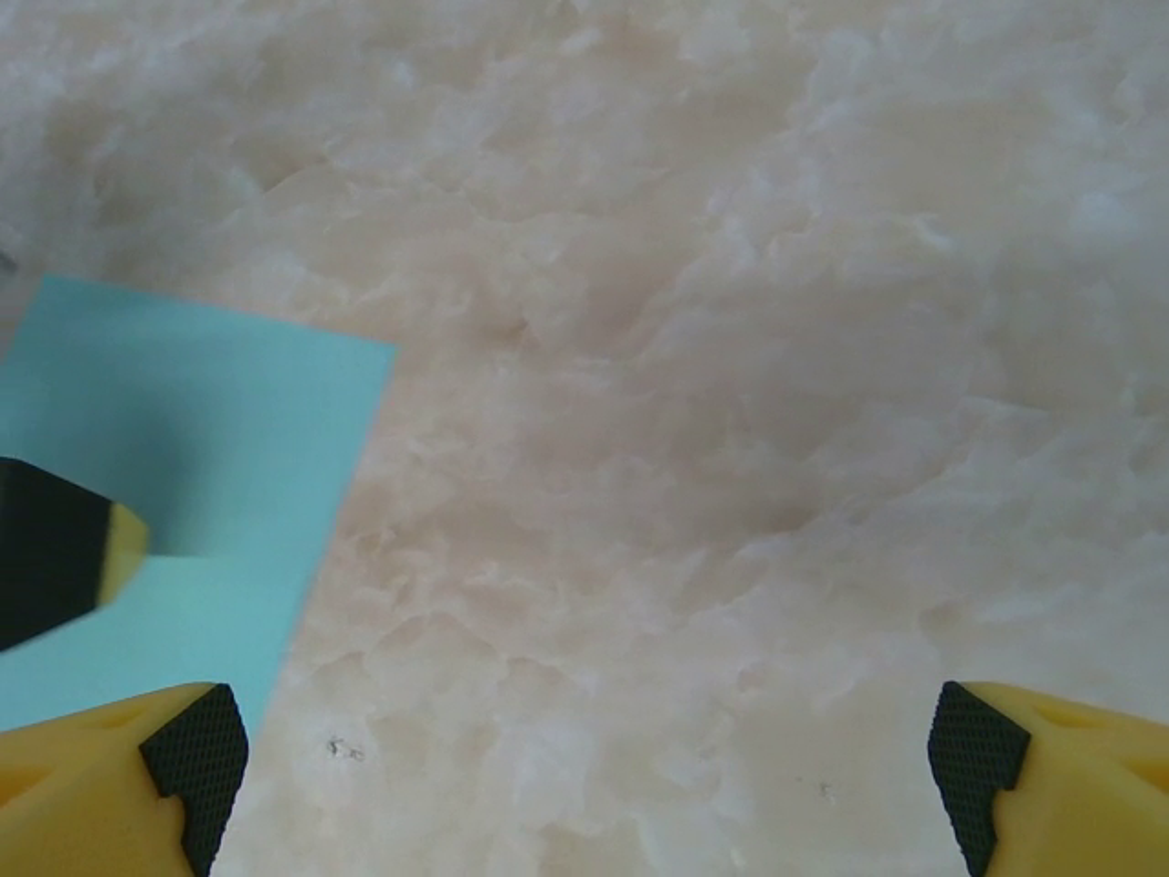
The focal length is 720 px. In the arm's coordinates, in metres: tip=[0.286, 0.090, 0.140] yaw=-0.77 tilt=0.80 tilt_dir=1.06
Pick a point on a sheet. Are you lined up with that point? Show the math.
Sheet: at (221, 441)
Spot straight below the gripper: (700, 697)
Gap right in the image ≈ -0.181 m
Gap up in the image ≈ 0.096 m
Image right, in the arm's axes = (cos(yaw), sin(yaw)) = (cos(-0.77), sin(-0.77)) = (0.718, -0.696)
Image up, in the arm's axes = (-sin(yaw), cos(yaw)) = (0.696, 0.718)
Move = gap right * image right + gap up * image up = -0.181 * (0.718, -0.696) + 0.096 * (0.696, 0.718) = (-0.063, 0.195) m
New position = tip + move = (0.286, 0.090) + (-0.063, 0.195) = (0.223, 0.285) m
Length of the move = sqrt((-0.063)^2 + 0.195^2) = 0.205 m
Lined up (within 0.02 m)? 0.205 >= 0.02, so no
